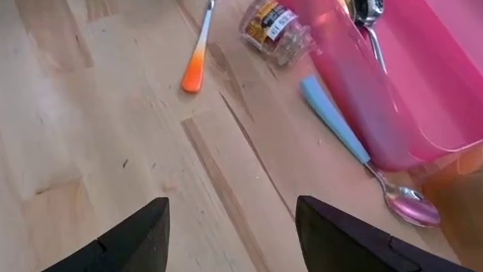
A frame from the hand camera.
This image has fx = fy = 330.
If we want the light-blue-handled spoon located at 412,207 and the orange-handled spoon located at 196,65 less likely to touch, which way should the light-blue-handled spoon located at 412,207 be nudged sideways in the picture, right or left? right
A tool is carried from the light-blue-handled spoon located at 412,207 straight over to the orange-handled spoon located at 196,65. Does it head left or right in the picture? left
Suppose the wrist-camera picture is spun 180 degrees. Of the orange-handled spoon located at 196,65 or the light-blue-handled spoon located at 412,207, which ends up closer to the image's top? the light-blue-handled spoon
